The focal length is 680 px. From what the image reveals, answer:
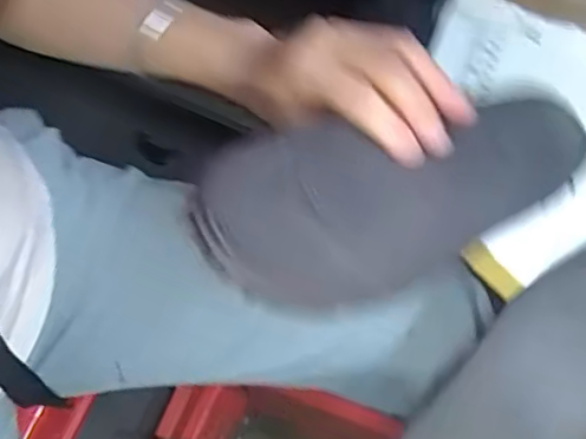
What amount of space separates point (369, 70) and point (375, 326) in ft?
0.888

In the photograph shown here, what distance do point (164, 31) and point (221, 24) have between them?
37 mm

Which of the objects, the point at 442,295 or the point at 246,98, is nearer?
the point at 246,98

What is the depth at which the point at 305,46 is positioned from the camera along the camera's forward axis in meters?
0.377

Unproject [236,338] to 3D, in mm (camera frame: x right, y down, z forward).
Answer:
(-47, 100, 576)

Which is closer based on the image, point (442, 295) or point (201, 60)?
point (201, 60)

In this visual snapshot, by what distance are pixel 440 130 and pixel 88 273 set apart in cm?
31.4

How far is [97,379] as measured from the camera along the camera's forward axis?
571 millimetres

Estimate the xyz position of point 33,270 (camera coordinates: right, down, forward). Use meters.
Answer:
(-0.182, 0.036, 0.485)

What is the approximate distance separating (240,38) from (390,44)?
107 millimetres

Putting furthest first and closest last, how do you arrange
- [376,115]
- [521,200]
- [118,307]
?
[118,307]
[521,200]
[376,115]

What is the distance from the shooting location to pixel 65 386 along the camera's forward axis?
56.3cm

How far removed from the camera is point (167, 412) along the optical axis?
3.291ft

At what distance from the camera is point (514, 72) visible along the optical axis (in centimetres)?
53.0

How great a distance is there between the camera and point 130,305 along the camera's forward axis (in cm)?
55.7

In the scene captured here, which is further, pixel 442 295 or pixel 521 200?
pixel 442 295

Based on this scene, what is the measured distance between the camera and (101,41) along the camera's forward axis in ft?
1.507

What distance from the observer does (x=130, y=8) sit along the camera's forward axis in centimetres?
44.4

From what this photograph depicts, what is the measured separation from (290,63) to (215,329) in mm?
273

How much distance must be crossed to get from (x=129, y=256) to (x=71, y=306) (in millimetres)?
59

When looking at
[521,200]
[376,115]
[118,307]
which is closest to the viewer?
[376,115]

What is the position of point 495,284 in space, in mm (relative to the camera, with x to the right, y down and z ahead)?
(143, 46, 474)

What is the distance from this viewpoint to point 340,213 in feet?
1.175
